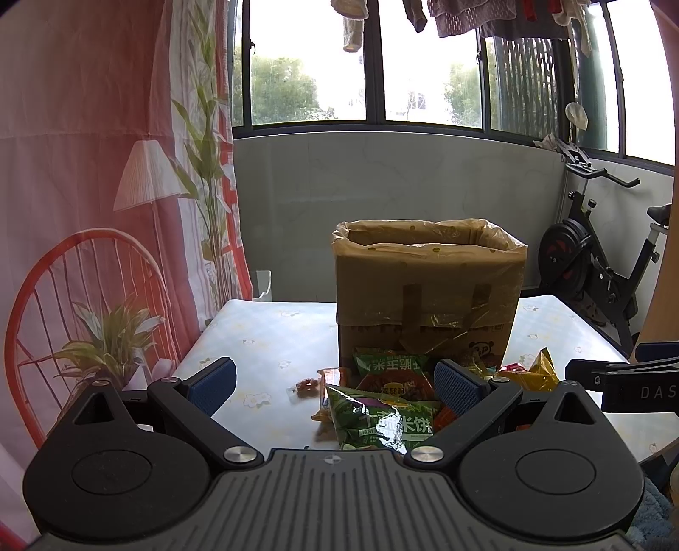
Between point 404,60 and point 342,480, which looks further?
point 404,60

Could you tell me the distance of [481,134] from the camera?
1.650m

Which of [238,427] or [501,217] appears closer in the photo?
[238,427]

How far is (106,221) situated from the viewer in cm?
37.8

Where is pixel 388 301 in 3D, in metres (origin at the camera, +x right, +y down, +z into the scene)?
(0.079, 0.021, 0.460)

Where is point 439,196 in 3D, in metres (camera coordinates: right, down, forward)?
(0.597, -0.514, 1.688)

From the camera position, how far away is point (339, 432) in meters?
0.321

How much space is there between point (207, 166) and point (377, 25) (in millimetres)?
1495

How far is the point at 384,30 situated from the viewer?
1394 mm

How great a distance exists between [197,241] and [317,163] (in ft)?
3.407

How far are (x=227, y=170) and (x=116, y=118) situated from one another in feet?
1.729

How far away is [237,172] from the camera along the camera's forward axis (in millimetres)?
1542

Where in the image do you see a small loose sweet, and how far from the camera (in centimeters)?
(306, 385), 48.5 centimeters

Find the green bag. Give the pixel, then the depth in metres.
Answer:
[382, 420], 0.309 metres

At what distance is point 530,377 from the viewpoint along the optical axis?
0.364 metres

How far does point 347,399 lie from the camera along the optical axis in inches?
13.51

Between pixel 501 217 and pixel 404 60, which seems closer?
pixel 404 60

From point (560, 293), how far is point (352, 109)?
164.6 centimetres

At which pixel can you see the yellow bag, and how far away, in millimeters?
(532,372), 371 millimeters

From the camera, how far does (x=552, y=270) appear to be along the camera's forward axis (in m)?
1.621
